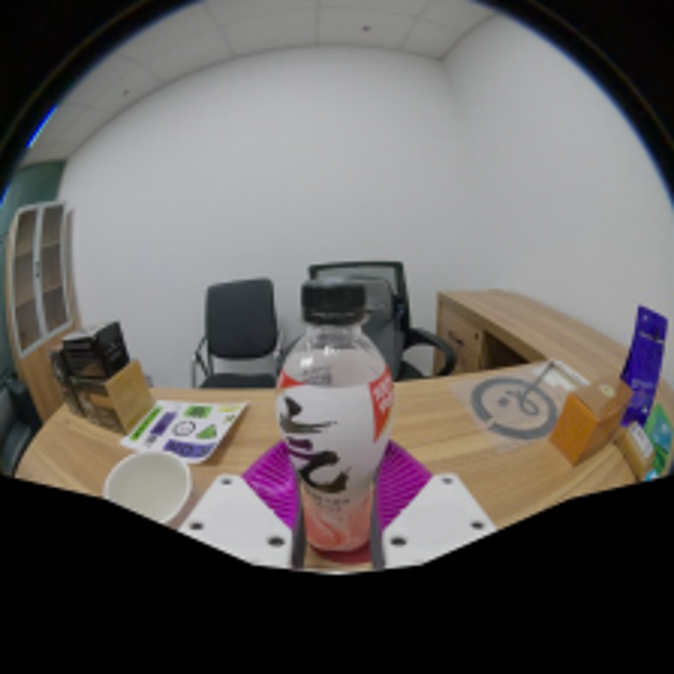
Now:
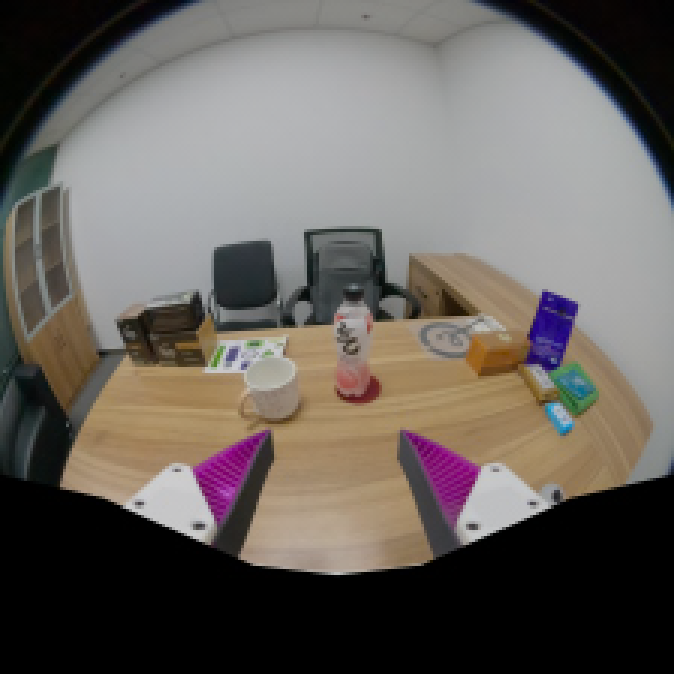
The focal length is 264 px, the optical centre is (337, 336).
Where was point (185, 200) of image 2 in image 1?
[181, 232]
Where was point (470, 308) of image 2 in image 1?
[529, 353]
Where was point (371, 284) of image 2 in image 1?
[392, 329]
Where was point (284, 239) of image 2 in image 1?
[289, 279]
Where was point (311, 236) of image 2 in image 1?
[318, 272]
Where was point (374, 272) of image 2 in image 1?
[395, 314]
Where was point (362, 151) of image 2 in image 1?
[376, 175]
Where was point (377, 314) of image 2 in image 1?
[399, 370]
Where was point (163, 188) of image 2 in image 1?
[160, 218]
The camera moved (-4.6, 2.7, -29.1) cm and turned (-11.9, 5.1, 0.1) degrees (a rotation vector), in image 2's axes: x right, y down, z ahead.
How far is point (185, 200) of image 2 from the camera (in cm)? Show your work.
In image 1: (181, 232)
Lens distortion: too large to triangulate
Estimated depth ≈ 134.7 cm
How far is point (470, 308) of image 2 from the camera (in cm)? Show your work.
In image 1: (529, 353)
Lens distortion: too large to triangulate
Estimated depth ≈ 86.0 cm
